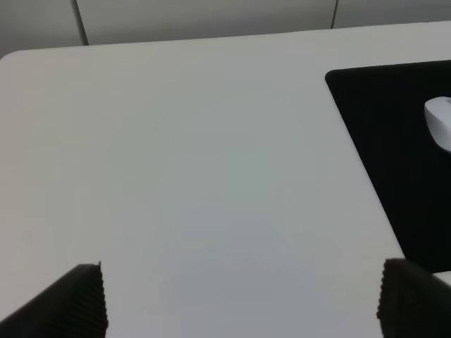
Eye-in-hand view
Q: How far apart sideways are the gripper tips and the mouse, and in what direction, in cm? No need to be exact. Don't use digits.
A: twenty-three centimetres to the right
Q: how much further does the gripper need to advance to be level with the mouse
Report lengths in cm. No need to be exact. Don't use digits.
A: thirty-six centimetres
